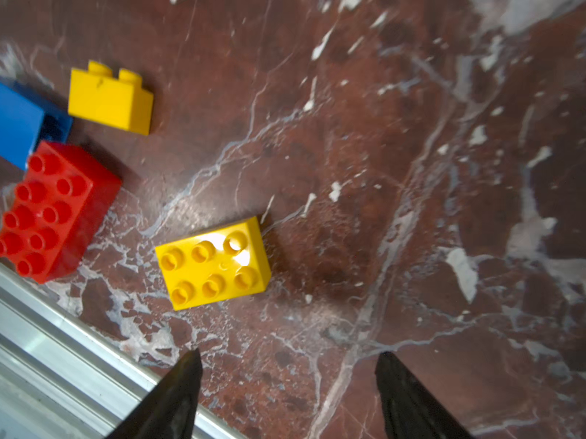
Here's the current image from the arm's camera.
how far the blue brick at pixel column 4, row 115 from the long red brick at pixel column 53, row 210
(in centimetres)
5.0 centimetres
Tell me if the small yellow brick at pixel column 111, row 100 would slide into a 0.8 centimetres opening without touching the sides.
No.
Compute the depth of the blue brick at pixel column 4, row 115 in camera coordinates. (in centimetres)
The depth is 12.2 centimetres.
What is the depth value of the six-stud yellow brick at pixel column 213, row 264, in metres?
Close to 0.116 metres.
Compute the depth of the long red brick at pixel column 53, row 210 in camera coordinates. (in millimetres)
About 123 millimetres from the camera.
